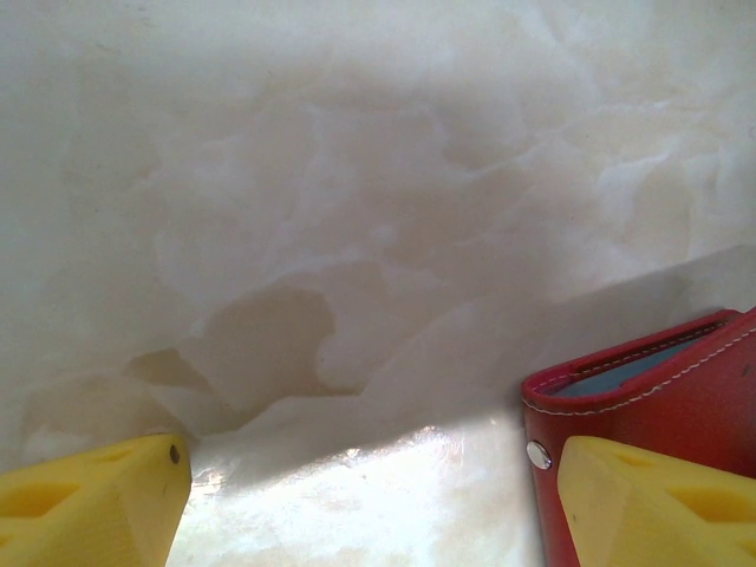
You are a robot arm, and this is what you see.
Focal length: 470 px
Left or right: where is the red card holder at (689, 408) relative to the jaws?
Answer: right
